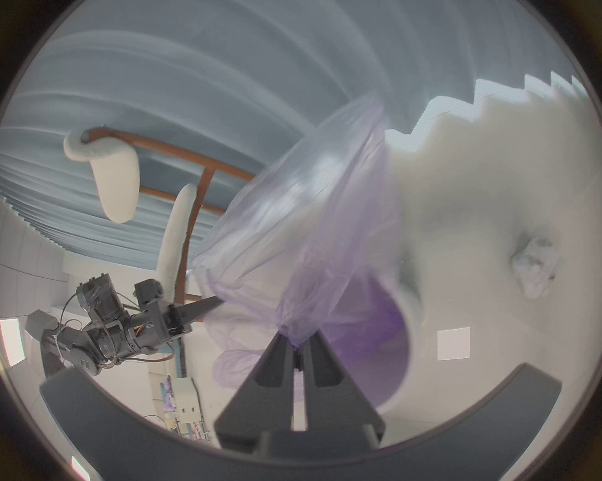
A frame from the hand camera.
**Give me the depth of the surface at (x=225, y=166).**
40.6cm

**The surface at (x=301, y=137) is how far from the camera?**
45.7cm

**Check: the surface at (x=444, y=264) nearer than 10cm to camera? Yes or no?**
No

